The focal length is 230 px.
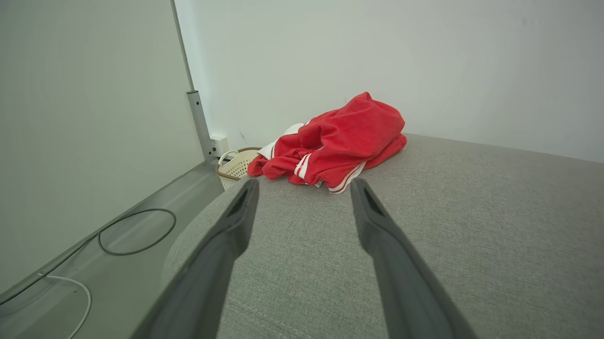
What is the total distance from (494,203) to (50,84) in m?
0.873

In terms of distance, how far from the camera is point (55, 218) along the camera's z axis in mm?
551

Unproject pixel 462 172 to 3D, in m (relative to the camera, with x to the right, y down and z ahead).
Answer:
(0.235, 0.014, 0.329)

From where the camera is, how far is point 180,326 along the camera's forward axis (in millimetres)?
51

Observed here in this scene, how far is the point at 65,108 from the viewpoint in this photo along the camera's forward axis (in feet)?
1.745

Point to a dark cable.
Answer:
(136, 232)

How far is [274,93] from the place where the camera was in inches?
31.71

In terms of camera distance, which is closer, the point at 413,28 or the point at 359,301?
the point at 359,301

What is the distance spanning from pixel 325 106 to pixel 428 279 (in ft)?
2.341

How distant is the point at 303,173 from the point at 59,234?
701 mm

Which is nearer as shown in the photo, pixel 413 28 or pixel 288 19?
pixel 413 28

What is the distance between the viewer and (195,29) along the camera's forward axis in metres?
0.827

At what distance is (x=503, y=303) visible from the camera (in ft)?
0.591

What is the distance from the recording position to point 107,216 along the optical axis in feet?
2.175

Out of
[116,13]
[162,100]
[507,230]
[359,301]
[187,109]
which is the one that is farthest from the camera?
[187,109]

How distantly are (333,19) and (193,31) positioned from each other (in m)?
0.519

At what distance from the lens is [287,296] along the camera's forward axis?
21.3cm

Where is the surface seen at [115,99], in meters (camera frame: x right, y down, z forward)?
(-0.517, -0.177, 0.626)

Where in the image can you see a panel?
[90, 93]
